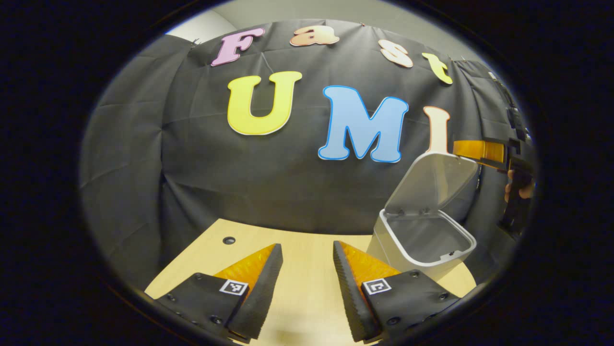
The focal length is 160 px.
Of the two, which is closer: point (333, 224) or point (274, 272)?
point (274, 272)

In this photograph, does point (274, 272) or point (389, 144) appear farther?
point (389, 144)

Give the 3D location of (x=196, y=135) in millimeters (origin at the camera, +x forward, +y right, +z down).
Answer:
(621, -576, -233)

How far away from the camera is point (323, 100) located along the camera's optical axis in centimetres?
56.9

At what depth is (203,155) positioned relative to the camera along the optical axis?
64.5cm

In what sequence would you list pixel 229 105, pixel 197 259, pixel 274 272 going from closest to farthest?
pixel 274 272
pixel 197 259
pixel 229 105

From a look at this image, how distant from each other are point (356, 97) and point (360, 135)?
18.6cm

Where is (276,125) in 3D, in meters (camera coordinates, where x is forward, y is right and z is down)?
(0.598, -0.129, -0.236)

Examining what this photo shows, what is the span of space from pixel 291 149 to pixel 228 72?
23.47 inches

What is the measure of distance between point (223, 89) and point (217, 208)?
709 millimetres

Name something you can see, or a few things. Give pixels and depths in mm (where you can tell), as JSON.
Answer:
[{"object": "white desktop bin", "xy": [421, 250]}, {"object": "light wooden table", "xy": [298, 289], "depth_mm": 377}]

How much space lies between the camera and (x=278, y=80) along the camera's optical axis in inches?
21.68

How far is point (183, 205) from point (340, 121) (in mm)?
1040

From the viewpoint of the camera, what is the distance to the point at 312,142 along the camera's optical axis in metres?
0.611

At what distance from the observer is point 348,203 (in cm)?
66.2

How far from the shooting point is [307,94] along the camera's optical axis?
1.860 ft

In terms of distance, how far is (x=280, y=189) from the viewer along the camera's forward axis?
66.4 centimetres

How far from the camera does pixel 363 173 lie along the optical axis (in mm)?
624
